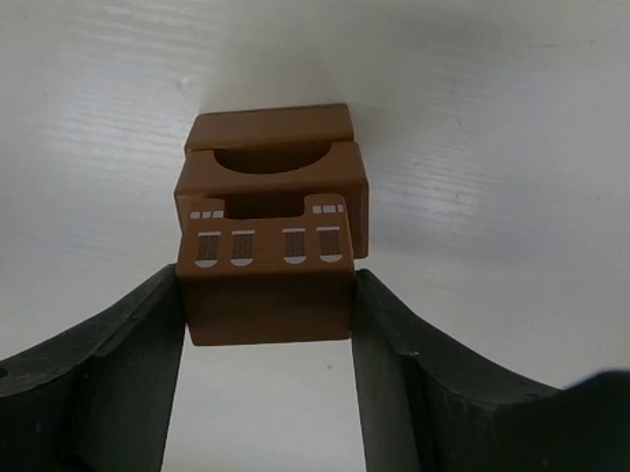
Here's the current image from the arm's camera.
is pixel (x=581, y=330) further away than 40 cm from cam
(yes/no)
no
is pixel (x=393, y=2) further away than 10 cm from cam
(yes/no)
yes
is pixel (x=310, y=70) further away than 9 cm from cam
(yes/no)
yes
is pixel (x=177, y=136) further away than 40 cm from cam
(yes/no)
no
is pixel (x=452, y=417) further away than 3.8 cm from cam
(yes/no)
yes
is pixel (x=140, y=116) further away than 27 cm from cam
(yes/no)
no
